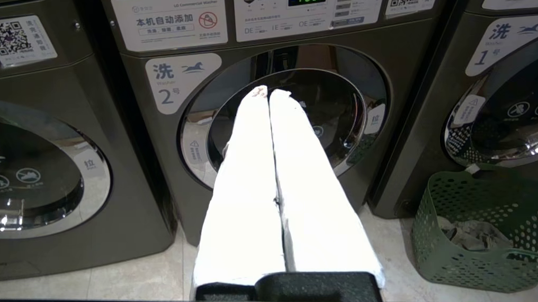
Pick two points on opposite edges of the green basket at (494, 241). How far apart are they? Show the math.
Real size ~ 39.8 cm
Edges: (487, 289), (505, 168)
Size in the image = sqrt((505 - 487)**2 + (289 - 168)**2) = 122 px
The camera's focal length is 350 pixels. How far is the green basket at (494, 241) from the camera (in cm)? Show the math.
Depth = focal length * real size / size in the image = 350 * 39.8 / 122 = 114.2 cm
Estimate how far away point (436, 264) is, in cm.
109.3
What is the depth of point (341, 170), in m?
1.037
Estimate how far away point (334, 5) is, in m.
0.642
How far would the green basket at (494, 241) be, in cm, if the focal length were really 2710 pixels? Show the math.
Depth = focal length * real size / size in the image = 2710 * 39.8 / 122 = 884.1 cm
